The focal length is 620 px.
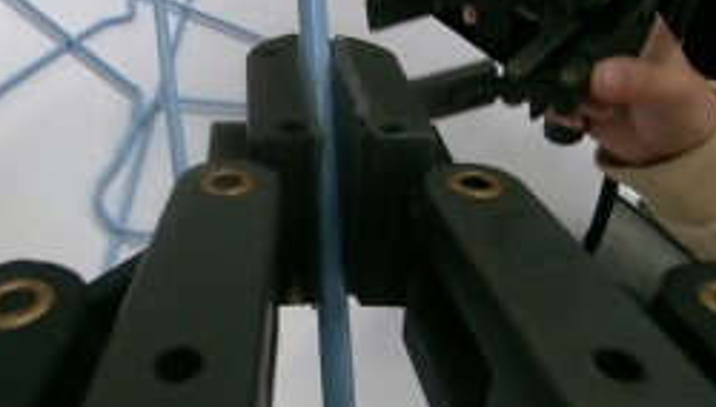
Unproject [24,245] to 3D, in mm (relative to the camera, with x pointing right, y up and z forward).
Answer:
(-161, -21, 284)

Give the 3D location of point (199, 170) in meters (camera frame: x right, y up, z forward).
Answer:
(-0.021, 0.004, 0.081)

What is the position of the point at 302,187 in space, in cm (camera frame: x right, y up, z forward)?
(-0.8, 0.2, 9.0)

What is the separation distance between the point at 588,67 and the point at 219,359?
0.924ft

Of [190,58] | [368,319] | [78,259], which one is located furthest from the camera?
[190,58]

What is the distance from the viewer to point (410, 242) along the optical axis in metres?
0.091

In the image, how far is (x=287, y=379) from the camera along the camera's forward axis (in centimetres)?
31.0

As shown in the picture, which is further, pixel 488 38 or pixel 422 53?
pixel 422 53

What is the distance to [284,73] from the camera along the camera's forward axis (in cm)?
10.5

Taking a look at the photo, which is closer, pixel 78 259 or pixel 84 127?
pixel 78 259

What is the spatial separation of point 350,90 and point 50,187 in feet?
0.861

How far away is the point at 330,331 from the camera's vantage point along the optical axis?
3.91 inches

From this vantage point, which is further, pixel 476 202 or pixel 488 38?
pixel 488 38

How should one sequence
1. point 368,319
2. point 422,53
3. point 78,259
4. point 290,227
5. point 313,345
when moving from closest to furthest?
point 290,227
point 78,259
point 313,345
point 368,319
point 422,53

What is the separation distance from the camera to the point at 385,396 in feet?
1.087

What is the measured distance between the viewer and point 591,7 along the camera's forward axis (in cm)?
30.9

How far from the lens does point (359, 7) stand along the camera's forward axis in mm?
528

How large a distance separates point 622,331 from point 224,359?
0.036m

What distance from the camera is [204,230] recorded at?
70 millimetres

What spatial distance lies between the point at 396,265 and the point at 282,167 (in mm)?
22

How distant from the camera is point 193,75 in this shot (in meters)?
0.399

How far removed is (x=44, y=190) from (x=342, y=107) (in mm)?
260

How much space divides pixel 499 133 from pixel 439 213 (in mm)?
446
